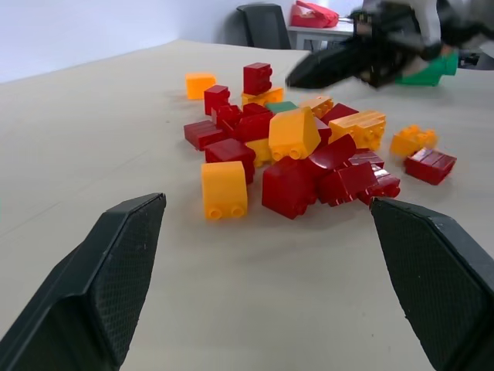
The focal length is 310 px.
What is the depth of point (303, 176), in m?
0.232
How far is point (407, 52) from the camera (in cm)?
23.2
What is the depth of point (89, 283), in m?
0.057
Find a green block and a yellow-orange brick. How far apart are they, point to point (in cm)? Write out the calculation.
Green block: pixel (279, 106), depth ≈ 34.3 cm
Yellow-orange brick: pixel (224, 178), depth ≈ 22.6 cm
Offset in the image plane ≈ 10.0 cm
Depth offset = 34.3 - 22.6 = 11.7 cm
Total distance = sqrt(offset in the image plane^2 + depth offset^2) = sqrt(10.0^2 + 11.7^2) = 15.4 cm
